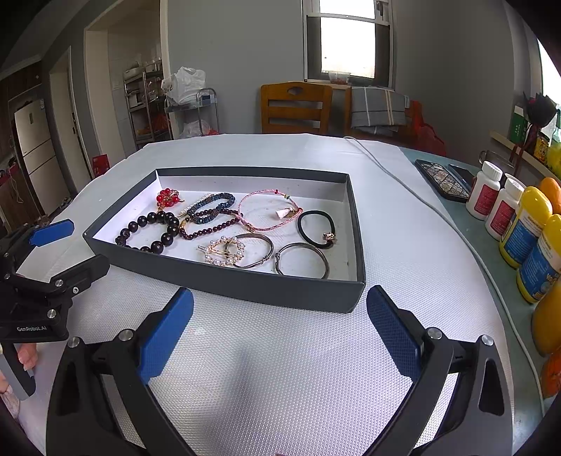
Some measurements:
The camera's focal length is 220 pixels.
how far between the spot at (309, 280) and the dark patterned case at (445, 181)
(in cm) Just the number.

38.5

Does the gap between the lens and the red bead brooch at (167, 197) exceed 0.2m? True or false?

true

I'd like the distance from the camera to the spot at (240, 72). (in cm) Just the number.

101.8

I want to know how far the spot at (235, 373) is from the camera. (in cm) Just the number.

12.1

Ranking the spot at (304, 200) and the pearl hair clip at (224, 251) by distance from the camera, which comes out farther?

spot at (304, 200)

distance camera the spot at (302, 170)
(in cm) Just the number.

26.4

